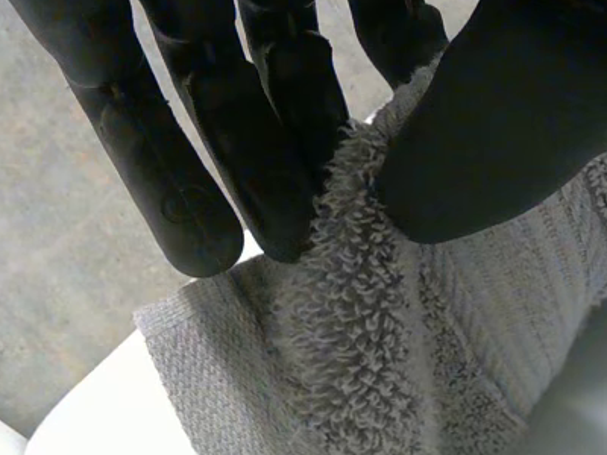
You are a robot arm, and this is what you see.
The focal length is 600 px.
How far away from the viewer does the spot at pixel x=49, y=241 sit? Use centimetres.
62.9 cm.
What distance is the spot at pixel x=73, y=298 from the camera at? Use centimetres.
64.4 cm.
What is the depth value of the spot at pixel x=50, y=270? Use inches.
25.0 in.
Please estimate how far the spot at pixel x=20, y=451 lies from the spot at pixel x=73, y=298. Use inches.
6.3 in.
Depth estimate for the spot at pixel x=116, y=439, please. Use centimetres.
47.0 cm.
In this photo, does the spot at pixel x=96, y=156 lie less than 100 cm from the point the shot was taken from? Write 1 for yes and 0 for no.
1
